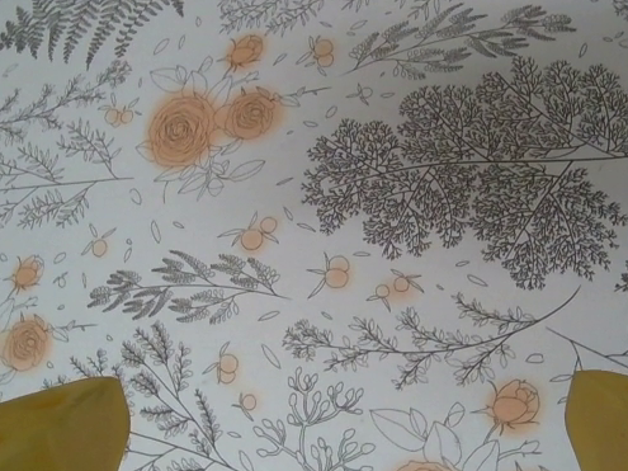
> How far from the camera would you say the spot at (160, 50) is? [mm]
approximately 290 millimeters
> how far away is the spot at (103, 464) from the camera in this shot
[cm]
approximately 9.0 centimeters
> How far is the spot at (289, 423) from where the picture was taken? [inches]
approximately 9.0 inches
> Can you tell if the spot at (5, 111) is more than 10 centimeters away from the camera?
yes
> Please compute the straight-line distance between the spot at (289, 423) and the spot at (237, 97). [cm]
approximately 16.7 centimeters
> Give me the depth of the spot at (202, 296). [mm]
approximately 252 millimeters
